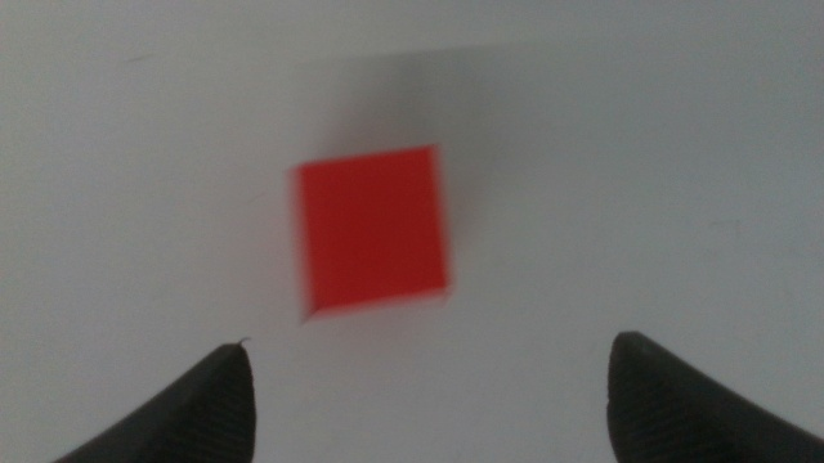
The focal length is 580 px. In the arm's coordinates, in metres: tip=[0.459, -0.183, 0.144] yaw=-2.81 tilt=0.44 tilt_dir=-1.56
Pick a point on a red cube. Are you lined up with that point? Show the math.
Red cube: at (370, 193)
Where the gripper would land: (383, 314)
Offset right in the image ~ -0.006 m
Offset up in the image ~ 0.047 m
Image right, in the arm's axes = (cos(yaw), sin(yaw)) = (cos(-2.81), sin(-2.81)) = (-0.946, -0.326)
Image up, in the arm's axes = (-sin(yaw), cos(yaw)) = (0.326, -0.946)
Move = offset right * image right + offset up * image up = -0.006 * (-0.946, -0.326) + 0.047 * (0.326, -0.946) = (0.021, -0.043) m
New position = tip + move = (0.459, -0.183) + (0.021, -0.043) = (0.480, -0.226) m
Length of the move = sqrt(0.021**2 + (-0.043)**2) = 0.048 m
Lined up (within 0.02 m)? 0.048 >= 0.02, so no
